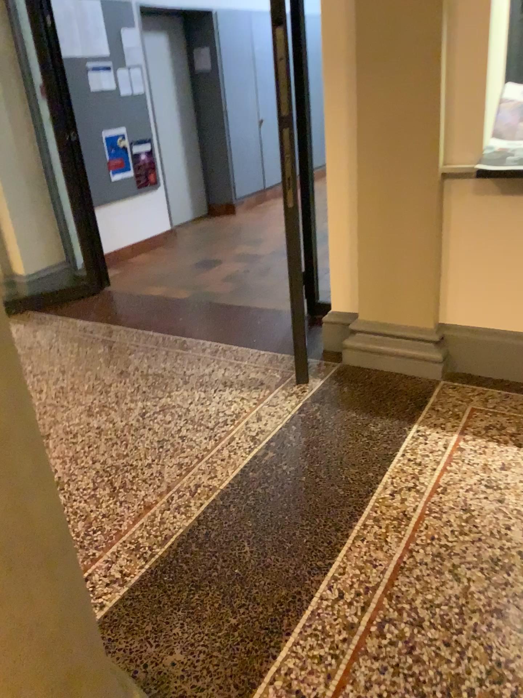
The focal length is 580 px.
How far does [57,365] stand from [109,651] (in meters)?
2.18

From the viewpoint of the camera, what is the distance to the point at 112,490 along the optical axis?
227 cm

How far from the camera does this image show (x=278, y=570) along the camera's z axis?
71.6 inches

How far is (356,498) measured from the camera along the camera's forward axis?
209cm

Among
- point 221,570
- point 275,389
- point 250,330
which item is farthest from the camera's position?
point 250,330

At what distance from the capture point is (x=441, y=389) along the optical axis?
2.74m

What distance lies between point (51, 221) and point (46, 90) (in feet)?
3.34

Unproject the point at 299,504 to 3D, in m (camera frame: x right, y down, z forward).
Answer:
(0.14, 0.59, 2.09)

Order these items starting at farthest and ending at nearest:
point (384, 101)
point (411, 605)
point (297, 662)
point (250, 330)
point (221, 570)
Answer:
point (250, 330)
point (384, 101)
point (221, 570)
point (411, 605)
point (297, 662)

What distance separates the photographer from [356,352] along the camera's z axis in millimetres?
3041

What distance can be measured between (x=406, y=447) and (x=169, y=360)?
1.55 metres

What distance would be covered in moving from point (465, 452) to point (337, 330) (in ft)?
3.46

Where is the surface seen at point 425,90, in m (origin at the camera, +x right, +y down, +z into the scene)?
(0.70, -1.06, 2.44)

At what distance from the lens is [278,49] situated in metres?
2.29

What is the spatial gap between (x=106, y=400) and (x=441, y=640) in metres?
1.98

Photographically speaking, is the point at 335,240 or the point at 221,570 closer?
the point at 221,570

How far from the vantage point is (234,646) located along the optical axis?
5.18ft

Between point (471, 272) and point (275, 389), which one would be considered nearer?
point (471, 272)

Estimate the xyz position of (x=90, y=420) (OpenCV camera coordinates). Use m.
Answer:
(-0.83, 0.38, 2.81)

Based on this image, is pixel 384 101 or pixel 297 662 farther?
pixel 384 101

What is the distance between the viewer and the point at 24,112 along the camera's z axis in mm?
4254

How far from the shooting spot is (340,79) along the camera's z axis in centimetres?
258

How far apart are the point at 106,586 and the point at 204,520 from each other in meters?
0.40
